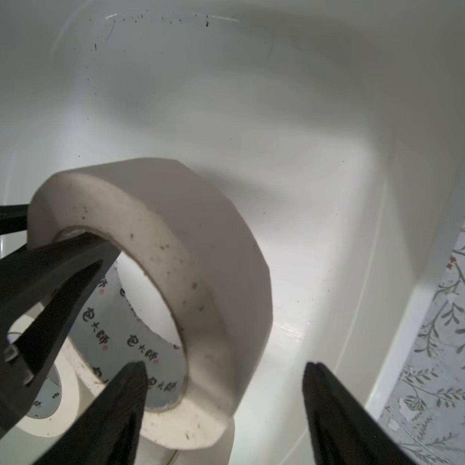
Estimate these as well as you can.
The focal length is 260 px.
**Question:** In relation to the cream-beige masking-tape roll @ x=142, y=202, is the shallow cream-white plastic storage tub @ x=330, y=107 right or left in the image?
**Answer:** Right.

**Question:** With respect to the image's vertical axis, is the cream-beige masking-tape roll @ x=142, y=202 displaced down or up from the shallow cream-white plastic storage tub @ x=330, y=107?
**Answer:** Down.

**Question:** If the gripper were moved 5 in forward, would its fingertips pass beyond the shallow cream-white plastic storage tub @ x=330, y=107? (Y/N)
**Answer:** N.

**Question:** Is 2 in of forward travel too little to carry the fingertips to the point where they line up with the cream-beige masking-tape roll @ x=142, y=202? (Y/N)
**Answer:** N.

